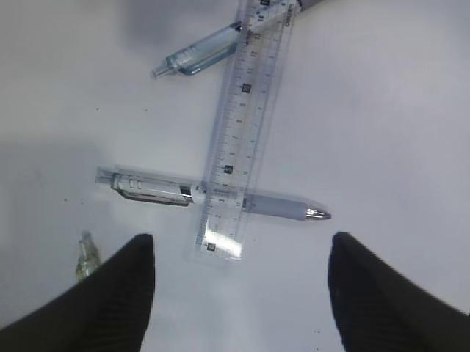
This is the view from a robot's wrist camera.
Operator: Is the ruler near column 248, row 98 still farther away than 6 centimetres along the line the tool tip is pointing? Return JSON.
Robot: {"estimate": true}
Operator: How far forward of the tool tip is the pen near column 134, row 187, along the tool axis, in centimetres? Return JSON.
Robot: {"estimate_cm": 10.2}
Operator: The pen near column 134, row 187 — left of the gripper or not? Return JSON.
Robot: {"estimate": true}
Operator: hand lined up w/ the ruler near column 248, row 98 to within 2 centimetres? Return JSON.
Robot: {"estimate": false}
